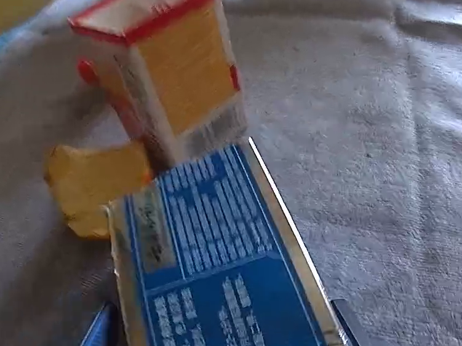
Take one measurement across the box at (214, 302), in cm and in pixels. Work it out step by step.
Real size: about 5.5 cm
Edge pixels: (126, 338), (312, 264)
Size in the image = sqrt((312 - 126)^2 + (338 - 264)^2) = 200 px
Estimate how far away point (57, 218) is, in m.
0.184
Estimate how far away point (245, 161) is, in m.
0.128
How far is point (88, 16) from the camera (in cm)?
14.3
